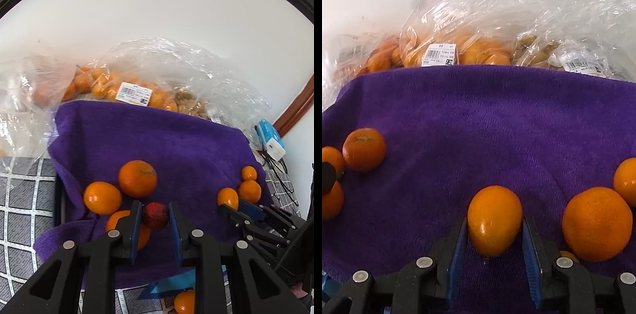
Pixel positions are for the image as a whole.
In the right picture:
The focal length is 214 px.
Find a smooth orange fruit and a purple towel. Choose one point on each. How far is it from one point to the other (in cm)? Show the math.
Smooth orange fruit: at (494, 216), depth: about 10.8 cm
Purple towel: at (490, 123), depth: about 18.7 cm
Difference in the image plane: about 6.5 cm
Depth difference = 18.7 - 10.8 = 7.9 cm
Straight-line distance = sqrt(difference in the image plane^2 + depth difference^2) = sqrt(6.5^2 + 7.9^2) = 10.2 cm
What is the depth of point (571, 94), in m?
0.18
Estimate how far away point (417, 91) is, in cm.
21.2
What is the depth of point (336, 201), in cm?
13.8
